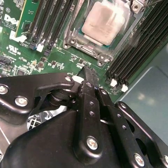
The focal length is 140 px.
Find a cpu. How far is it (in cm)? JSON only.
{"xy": [106, 21], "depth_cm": 16.6}
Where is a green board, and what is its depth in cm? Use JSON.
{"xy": [61, 57], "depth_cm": 20.2}
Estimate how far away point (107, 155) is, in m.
0.068
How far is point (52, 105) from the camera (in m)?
0.110
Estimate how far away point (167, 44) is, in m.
0.187
